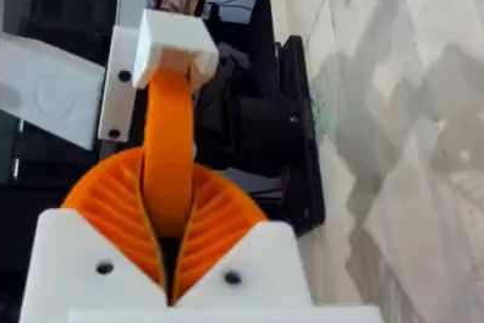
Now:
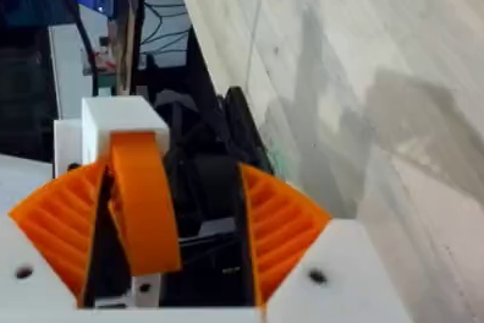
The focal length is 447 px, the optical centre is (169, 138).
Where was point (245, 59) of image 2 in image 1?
[313, 8]
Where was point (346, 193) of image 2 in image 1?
[383, 155]
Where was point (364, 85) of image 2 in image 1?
[431, 45]
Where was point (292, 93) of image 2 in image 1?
[354, 48]
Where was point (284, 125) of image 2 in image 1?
[337, 81]
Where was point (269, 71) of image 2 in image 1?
[335, 25]
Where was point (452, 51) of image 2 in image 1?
out of view
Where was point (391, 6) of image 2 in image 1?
out of view
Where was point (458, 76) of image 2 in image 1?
out of view
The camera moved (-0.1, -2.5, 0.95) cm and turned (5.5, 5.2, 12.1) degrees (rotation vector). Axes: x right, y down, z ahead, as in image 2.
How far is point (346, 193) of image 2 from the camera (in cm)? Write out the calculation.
Match in image 1: (383, 155)
Lens distortion: small
With the camera's turn undone = (383, 155) rotated by (-5.5, -5.2, -12.1) degrees = (339, 157)
Shift in y = 157 - 193 = -36 px
Pixels from centre = 157 - 138 = 19 px
Depth = (focal length * move down - pixels from centre * move ahead) / shift = (447 * (-2.5) - 19 * 0.95) / (-36) = (-1117.5 - 18.05) / (-36) = -1135.55 / (-36) = 31.5 cm
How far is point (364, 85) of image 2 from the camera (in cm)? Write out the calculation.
Match in image 1: (431, 45)
Lens distortion: small
With the camera's turn undone = (431, 45) rotated by (-5.5, -5.2, -12.1) degrees = (356, 47)
Shift in y = 47 - 85 = -38 px
Pixels from centre = 47 - 138 = -91 px
Depth = (focal length * move down - pixels from centre * move ahead) / shift = (447 * (-2.5) - (-91) * 0.95) / (-38) = (-1117.5 - (-86.45)) / (-38) = -1031.05 / (-38) = 27.1 cm
